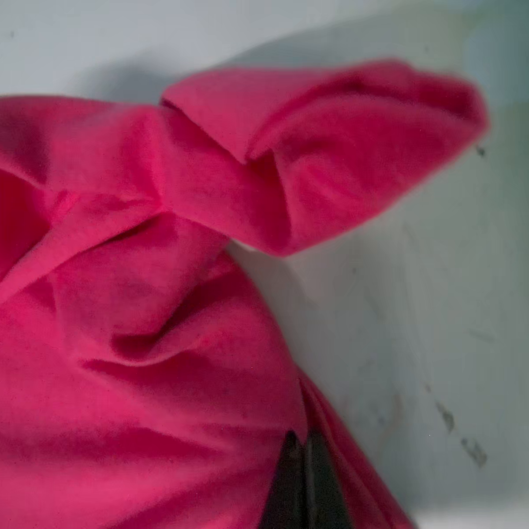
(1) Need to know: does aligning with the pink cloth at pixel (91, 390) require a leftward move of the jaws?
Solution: yes
